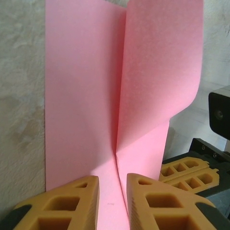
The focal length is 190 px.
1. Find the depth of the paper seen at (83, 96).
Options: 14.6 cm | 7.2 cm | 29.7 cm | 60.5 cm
7.2 cm
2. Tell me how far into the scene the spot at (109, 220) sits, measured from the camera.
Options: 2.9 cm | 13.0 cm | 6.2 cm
13.0 cm
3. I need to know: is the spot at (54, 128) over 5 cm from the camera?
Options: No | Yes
Yes
